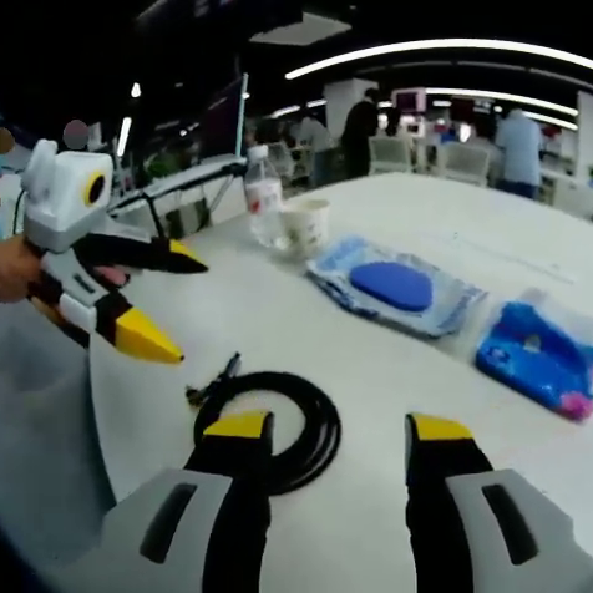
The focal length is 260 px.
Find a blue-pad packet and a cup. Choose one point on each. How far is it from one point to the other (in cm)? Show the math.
Blue-pad packet: pixel (456, 297), depth ≈ 26.6 cm
Cup: pixel (304, 216), depth ≈ 34.0 cm
Gap across the image ≈ 20.4 cm
Depth gap = 34.0 − 26.6 = 7.4 cm
Straight-line distance = √(gap across the image² + depth gap²) = √(20.4² + 7.4²) = 21.7 cm
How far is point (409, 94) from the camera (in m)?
2.57
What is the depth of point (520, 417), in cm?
15.5
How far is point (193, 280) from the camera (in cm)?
37.7
